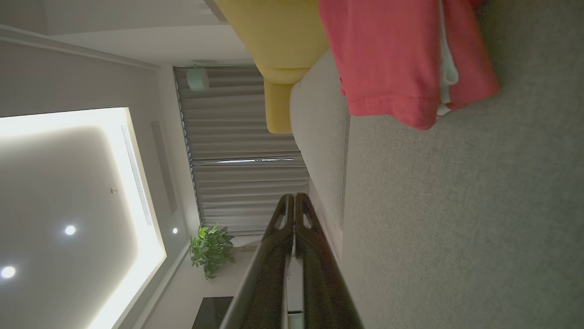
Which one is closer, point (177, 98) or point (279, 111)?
point (279, 111)

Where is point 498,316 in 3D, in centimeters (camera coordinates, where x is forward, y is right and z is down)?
(11.9, 11.5, 7.5)

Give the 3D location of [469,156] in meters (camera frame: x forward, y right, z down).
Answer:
(0.135, 0.109, -0.016)

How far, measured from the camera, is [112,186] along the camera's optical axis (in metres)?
2.62

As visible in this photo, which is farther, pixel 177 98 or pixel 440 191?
pixel 177 98

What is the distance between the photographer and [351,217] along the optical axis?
0.36m

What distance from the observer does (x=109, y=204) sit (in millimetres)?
2578

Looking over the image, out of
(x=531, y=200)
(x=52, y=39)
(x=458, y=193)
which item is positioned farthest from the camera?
(x=52, y=39)

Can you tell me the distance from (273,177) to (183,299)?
221.6 cm

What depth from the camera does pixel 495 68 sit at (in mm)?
116

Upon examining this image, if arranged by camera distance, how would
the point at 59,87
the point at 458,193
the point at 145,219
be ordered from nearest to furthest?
1. the point at 458,193
2. the point at 59,87
3. the point at 145,219

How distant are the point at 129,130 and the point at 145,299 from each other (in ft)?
7.20

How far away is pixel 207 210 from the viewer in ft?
13.54

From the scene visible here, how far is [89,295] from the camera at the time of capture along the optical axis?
7.383 ft

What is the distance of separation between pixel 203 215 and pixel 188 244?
615 mm

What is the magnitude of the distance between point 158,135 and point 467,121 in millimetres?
3923

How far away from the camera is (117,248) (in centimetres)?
268.1

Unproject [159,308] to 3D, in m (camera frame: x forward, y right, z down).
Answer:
(2.846, -1.710, 1.624)

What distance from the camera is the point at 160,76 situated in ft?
10.71

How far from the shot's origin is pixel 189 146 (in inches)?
145.35

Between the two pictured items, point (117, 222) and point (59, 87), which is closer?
point (59, 87)

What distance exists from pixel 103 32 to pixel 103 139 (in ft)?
4.49

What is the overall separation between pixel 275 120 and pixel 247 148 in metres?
1.14
